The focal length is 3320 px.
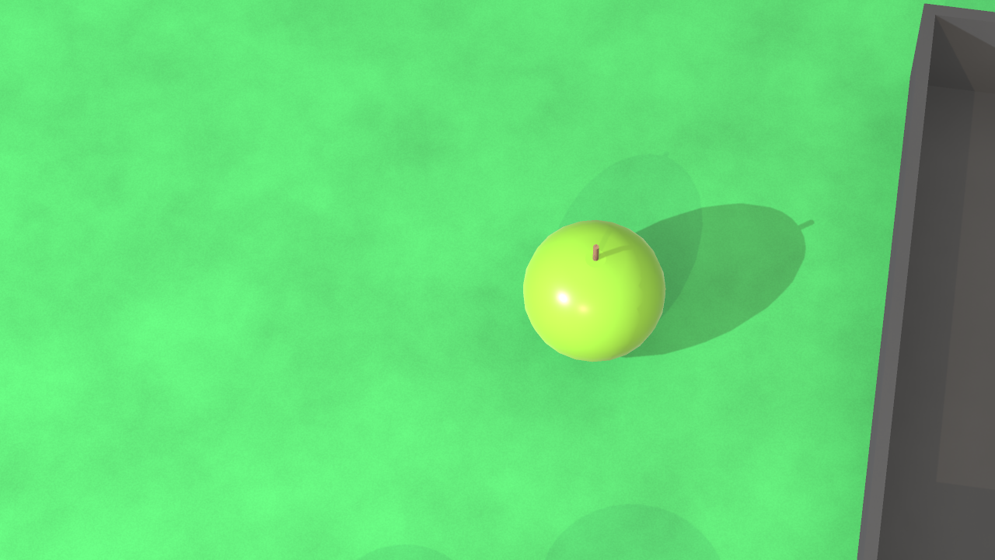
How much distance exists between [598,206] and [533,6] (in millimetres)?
113

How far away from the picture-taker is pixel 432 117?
1.534m

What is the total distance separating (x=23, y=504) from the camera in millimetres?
1439

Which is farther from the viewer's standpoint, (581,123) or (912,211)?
(581,123)

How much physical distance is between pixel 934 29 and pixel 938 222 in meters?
0.087

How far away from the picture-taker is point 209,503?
1.439m

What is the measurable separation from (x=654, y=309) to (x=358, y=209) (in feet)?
0.509

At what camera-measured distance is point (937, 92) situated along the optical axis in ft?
5.038

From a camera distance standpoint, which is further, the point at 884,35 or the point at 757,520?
the point at 884,35

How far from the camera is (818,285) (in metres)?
1.490

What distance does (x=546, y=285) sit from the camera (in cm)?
143.4

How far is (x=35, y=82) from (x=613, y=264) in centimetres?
30.0

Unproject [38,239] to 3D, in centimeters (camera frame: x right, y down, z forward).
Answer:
(-20.8, -1.8, 150.3)

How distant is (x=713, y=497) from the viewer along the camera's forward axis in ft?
4.721

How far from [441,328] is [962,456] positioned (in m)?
0.237

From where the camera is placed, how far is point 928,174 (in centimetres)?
151.4

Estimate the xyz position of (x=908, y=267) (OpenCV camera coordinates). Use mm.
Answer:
(184, -6, 1490)

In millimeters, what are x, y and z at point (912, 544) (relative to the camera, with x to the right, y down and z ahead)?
(178, 113, 1424)

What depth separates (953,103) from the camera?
5.028 feet

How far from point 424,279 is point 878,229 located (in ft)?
0.677
